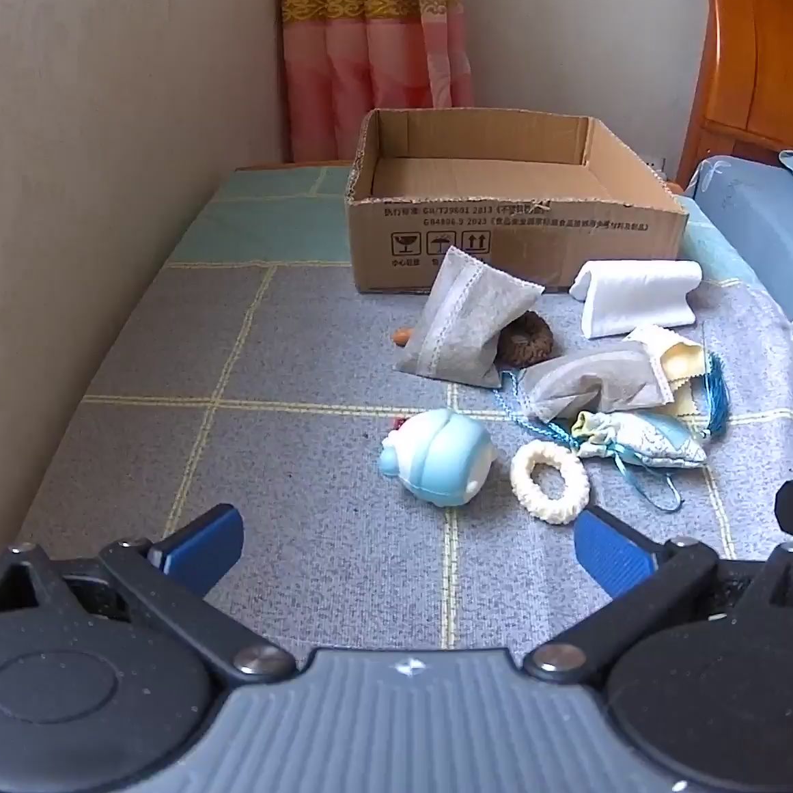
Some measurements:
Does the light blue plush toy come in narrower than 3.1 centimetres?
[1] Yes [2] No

2

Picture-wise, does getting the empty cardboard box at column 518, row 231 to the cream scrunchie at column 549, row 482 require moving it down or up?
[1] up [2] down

2

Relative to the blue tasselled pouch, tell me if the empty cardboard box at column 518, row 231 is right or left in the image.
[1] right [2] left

2

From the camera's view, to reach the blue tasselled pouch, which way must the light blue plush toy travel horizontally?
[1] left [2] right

2

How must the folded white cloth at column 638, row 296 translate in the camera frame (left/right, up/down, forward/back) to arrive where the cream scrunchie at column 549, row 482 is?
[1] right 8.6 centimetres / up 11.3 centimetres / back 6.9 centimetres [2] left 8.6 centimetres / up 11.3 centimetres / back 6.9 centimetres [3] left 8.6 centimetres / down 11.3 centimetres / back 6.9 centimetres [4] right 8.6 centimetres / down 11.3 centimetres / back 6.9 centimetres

3

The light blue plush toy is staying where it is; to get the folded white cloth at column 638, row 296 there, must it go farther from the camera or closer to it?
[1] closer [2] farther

1

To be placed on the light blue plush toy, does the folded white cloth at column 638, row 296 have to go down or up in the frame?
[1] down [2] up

1

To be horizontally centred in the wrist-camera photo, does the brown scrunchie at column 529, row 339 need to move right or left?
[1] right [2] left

2

